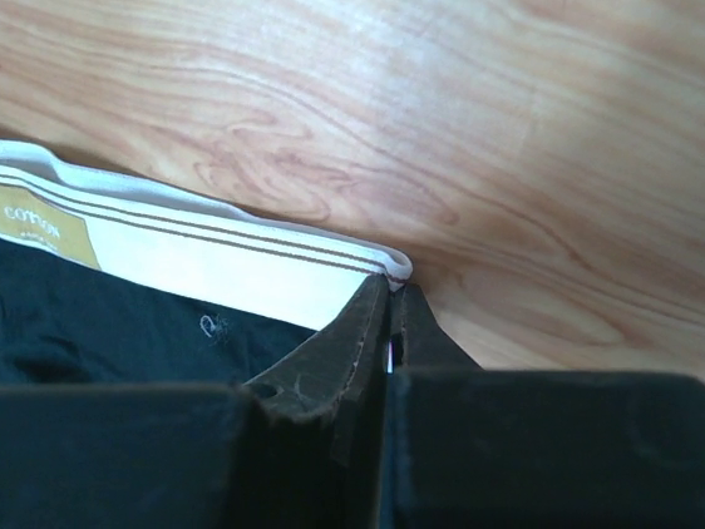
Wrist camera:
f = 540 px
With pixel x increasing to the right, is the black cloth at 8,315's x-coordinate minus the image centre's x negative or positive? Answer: negative
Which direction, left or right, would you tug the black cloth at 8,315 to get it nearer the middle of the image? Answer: right
